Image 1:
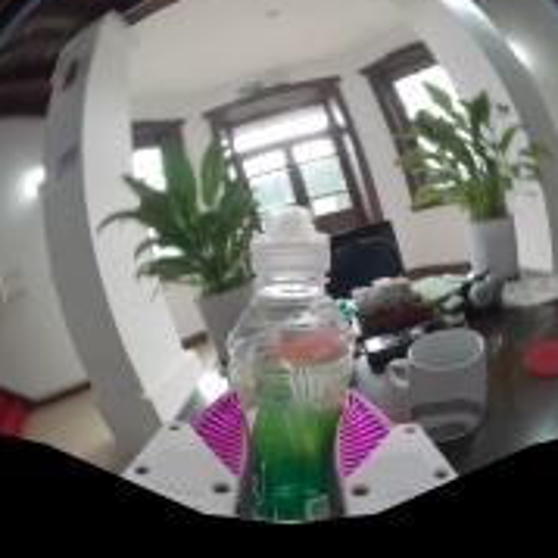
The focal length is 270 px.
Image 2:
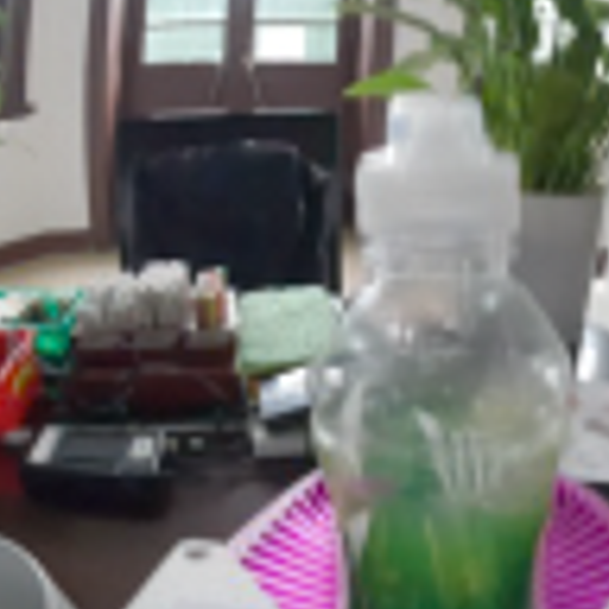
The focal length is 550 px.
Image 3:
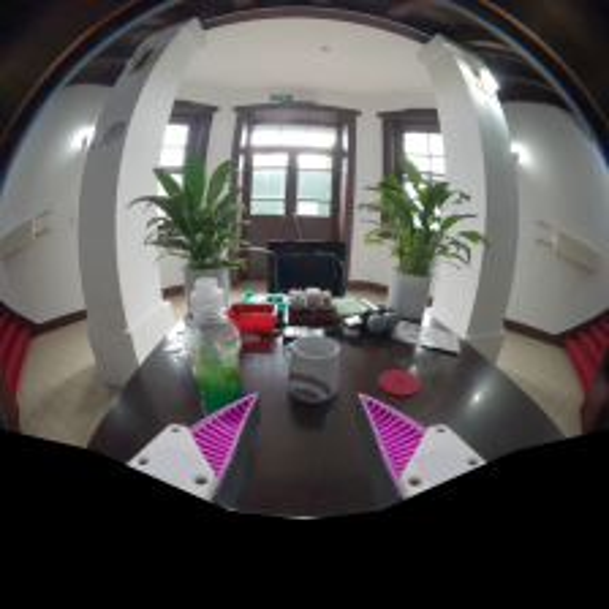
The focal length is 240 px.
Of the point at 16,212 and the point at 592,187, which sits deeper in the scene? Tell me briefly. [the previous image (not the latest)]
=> the point at 16,212
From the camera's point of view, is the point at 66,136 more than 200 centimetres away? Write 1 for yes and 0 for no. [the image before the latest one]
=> 1
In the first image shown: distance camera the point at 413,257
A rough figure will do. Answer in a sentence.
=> I'd estimate 335 centimetres.
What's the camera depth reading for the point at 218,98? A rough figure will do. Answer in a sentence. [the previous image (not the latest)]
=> I'd say 354 centimetres.
